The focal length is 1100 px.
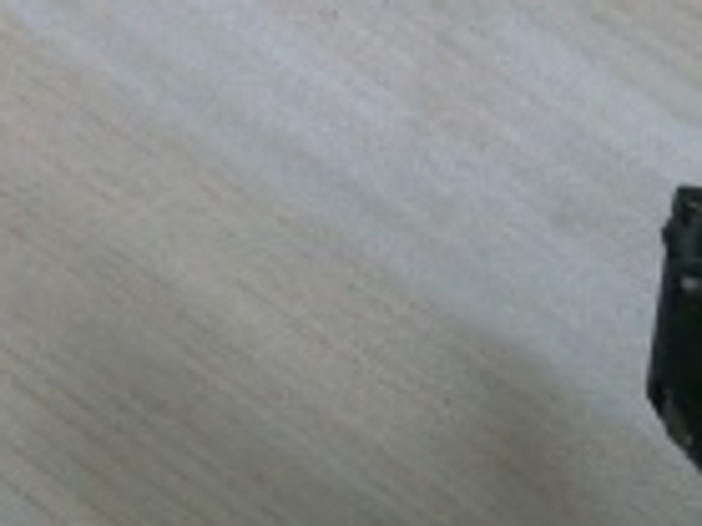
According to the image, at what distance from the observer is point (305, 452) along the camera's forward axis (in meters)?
0.12

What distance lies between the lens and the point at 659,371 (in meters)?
0.10

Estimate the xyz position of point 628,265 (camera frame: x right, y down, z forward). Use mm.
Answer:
(31, 0, 132)

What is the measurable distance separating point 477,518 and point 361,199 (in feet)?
0.12

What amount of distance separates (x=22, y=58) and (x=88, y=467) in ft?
0.16

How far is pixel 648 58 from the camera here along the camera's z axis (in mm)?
138

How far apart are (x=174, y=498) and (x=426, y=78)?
0.06m

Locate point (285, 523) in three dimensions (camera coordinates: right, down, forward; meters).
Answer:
(-0.008, 0.028, 0.121)

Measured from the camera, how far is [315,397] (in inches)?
4.91

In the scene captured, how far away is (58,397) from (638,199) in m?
0.07

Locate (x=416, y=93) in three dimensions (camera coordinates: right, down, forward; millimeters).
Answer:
(8, -21, 134)

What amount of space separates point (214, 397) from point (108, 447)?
0.01m

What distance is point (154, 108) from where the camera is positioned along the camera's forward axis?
0.427ft

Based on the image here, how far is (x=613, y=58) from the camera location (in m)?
0.14

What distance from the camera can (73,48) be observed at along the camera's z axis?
0.13 meters

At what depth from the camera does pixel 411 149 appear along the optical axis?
0.13m

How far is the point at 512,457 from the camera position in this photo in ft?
0.41
